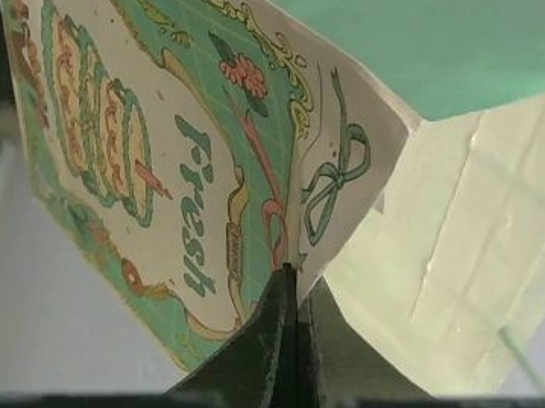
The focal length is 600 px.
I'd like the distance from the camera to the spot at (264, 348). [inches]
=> Approximately 3.6 in.
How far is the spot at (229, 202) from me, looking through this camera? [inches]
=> 7.5 in, roughly.
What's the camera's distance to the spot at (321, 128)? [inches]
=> 5.2 in.
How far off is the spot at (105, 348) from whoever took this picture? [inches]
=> Close to 19.8 in.
